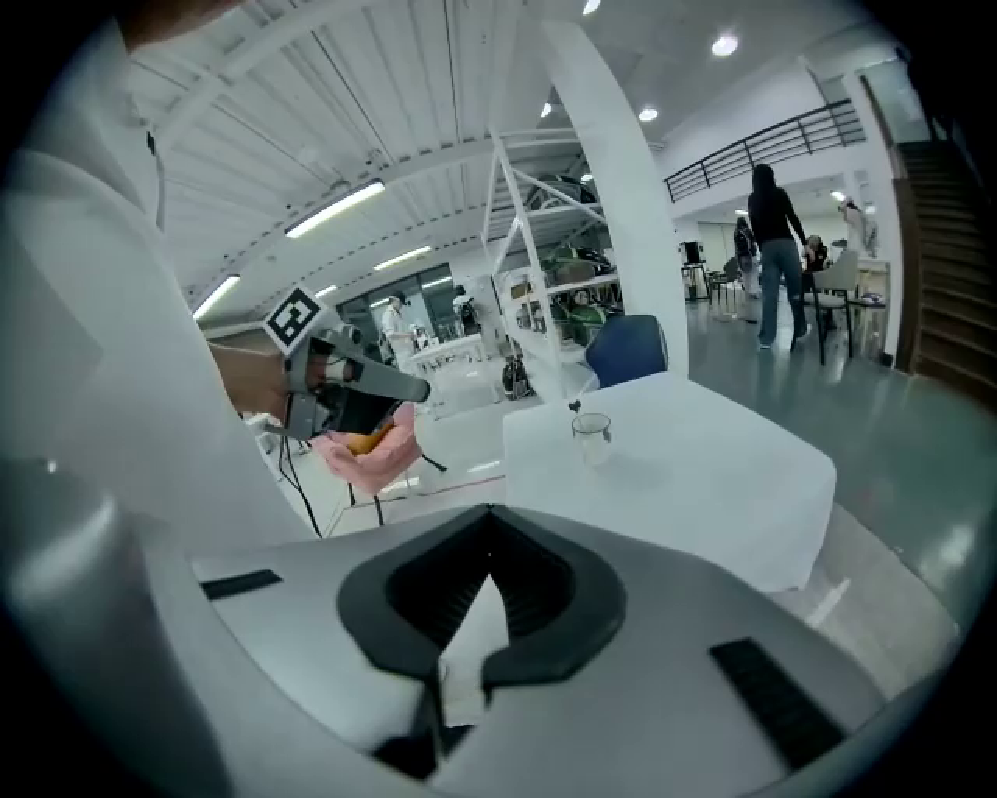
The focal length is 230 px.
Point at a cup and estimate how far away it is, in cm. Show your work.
Pixel: (589, 427)
Opposite edges: (591, 413), (591, 466)
Span in pixels = 466 - 413 = 53 px
True span ≈ 11.1 cm
Distance from the camera = focal length × true span / span in pixels = 230 × 11.1 / 53 = 48.2 cm
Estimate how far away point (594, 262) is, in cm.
135.0
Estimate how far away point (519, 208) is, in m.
1.035
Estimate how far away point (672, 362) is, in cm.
112.2
